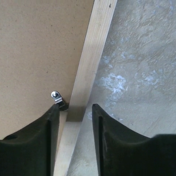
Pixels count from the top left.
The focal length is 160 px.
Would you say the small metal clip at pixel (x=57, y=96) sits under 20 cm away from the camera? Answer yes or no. Yes.
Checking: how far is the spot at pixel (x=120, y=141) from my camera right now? Roughly 6.2 cm.
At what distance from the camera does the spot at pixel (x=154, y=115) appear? Roughly 17.0 cm.
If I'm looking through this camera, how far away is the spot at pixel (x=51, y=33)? Roughly 13.3 cm.
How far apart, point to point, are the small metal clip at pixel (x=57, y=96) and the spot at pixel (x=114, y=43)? Roughly 7.2 cm.
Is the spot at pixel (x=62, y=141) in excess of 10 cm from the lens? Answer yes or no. Yes.
